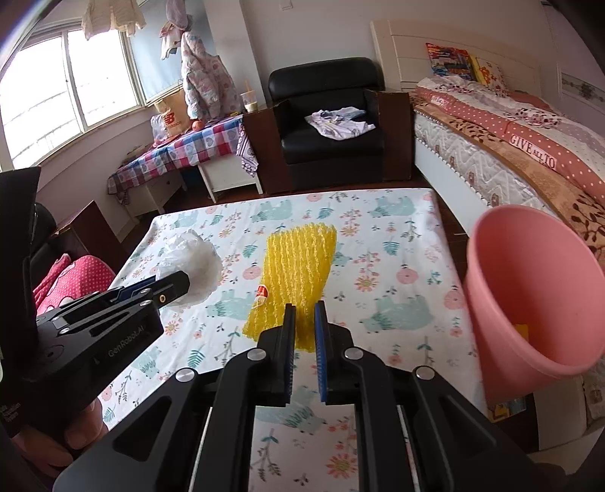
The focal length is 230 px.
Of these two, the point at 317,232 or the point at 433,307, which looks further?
the point at 433,307

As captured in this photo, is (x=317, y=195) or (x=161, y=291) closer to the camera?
(x=161, y=291)

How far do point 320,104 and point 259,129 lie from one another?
0.55 meters

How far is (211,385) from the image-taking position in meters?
0.06

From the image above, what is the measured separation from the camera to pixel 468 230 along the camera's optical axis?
725 mm

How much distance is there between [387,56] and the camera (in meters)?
1.18

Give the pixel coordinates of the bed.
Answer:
[529,151]

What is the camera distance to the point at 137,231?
62.61 inches

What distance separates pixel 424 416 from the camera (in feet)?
0.15

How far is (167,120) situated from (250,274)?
69.57 inches

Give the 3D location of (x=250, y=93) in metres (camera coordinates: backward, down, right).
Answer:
(-1.070, -0.872, -0.296)

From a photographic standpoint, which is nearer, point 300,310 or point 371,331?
point 300,310

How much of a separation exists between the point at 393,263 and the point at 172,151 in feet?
5.02

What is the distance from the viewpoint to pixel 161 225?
1.325 feet

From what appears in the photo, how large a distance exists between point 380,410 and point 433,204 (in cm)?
29.6

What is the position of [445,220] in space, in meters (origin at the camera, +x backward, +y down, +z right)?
(-0.961, -0.139, 0.675)

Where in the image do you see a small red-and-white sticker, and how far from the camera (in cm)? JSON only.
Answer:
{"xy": [262, 292], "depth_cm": 14.6}

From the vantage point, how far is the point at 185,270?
164mm

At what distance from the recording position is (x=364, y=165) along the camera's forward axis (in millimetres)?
1218
